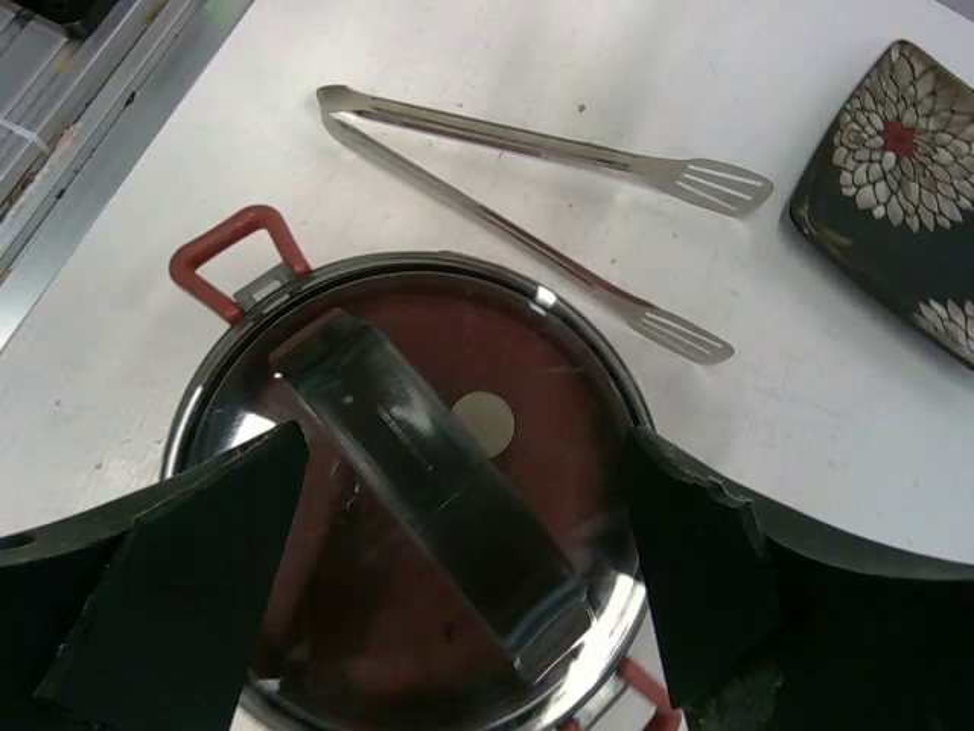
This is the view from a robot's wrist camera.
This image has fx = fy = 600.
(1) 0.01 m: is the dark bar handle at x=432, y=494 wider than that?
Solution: Yes
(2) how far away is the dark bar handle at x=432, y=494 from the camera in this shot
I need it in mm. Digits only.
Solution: 133
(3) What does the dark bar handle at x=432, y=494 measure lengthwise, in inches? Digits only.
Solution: 4.1
